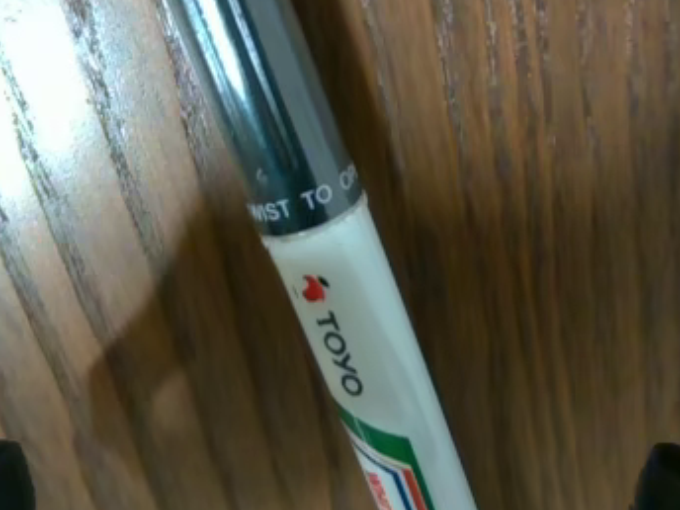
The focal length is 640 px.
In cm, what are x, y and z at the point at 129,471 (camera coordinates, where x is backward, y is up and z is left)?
(-11.5, -3.9, 3.8)

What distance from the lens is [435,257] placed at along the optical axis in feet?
0.328

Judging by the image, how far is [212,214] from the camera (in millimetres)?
97

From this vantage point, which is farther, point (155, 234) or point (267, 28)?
point (155, 234)

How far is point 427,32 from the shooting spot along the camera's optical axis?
8.7 centimetres

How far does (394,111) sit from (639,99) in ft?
0.114

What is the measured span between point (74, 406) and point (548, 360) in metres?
0.081

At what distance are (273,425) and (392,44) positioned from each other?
0.216 ft

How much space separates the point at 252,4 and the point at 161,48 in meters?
0.019

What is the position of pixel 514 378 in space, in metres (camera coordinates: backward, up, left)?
(-0.109, -0.021, -0.029)

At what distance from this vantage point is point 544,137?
0.093 m

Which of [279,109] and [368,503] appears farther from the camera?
[368,503]

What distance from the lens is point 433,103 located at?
91mm

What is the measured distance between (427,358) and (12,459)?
2.55 inches

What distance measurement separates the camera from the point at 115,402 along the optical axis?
0.358 ft

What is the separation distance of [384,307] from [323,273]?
0.010 m

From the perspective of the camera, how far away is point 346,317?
87 millimetres

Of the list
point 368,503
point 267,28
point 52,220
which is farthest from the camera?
point 368,503

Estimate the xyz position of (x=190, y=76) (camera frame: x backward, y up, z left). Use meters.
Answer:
(-0.089, 0.025, 0.021)

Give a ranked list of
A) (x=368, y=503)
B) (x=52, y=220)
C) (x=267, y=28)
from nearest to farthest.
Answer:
1. (x=267, y=28)
2. (x=52, y=220)
3. (x=368, y=503)

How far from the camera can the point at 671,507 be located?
0.086 m

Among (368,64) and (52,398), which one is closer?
(368,64)

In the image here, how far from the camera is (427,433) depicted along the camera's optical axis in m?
0.097
